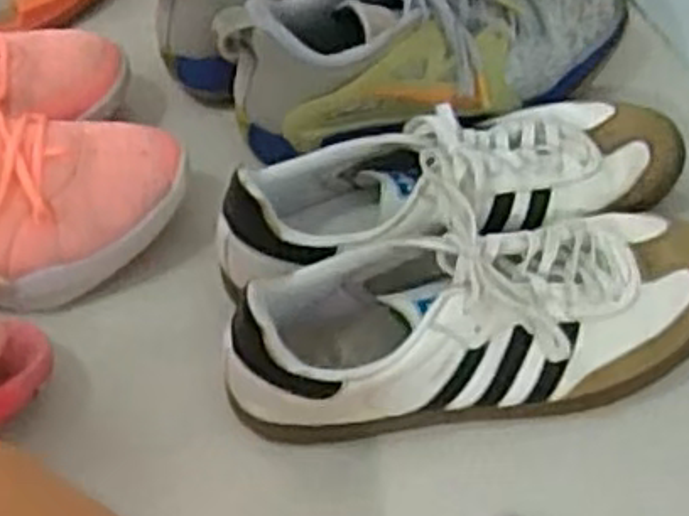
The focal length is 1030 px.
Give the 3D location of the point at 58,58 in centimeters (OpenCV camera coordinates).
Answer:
(-21.3, -14.9, 75.4)

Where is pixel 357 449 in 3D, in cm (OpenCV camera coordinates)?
(0.7, 11.4, 61.7)

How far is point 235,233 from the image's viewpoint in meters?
0.624

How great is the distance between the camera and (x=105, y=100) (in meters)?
0.757

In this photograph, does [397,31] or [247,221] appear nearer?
[247,221]

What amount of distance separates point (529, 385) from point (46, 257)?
31.6 cm

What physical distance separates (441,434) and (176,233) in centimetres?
22.6

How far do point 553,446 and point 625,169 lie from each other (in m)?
0.181

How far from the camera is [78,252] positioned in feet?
2.183

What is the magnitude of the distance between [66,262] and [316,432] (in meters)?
0.204

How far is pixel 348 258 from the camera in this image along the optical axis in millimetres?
607

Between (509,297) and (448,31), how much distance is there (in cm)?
21.2

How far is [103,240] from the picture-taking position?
26.19 inches

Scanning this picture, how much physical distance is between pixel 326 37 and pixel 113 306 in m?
0.238

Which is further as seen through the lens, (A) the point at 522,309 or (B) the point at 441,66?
(B) the point at 441,66

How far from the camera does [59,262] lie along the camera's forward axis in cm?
66.6

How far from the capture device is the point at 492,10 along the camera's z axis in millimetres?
735

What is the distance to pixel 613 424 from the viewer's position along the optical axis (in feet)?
2.040

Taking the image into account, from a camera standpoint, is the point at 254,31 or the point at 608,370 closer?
the point at 608,370

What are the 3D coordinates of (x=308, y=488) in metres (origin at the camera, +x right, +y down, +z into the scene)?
(-0.022, 0.136, 0.611)

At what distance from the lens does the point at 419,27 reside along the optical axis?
2.240 ft
